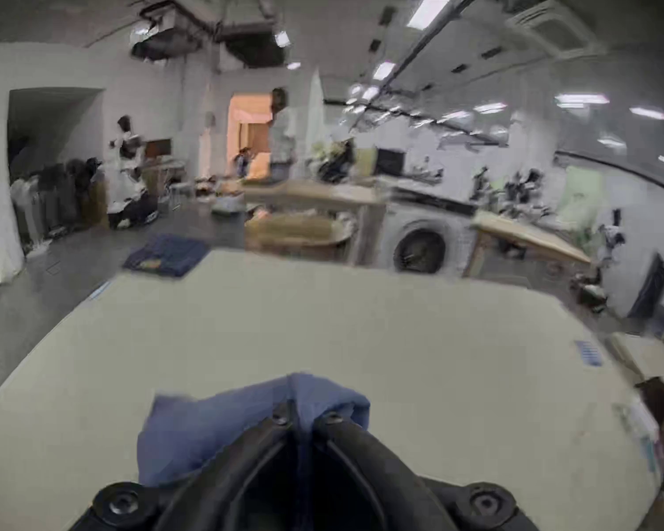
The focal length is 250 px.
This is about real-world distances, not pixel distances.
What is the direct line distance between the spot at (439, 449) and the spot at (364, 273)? Roughly 0.67 m in a straight line.
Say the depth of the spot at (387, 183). About 1.38 m from the camera.
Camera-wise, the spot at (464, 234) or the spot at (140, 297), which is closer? The spot at (140, 297) is closer to the camera.
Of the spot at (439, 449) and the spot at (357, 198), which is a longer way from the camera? The spot at (357, 198) is farther.
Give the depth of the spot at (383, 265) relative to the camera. It's about 1.52 m away.
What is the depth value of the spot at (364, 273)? The depth is 0.93 m.
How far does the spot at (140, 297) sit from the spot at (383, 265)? That's roughly 1.28 m.
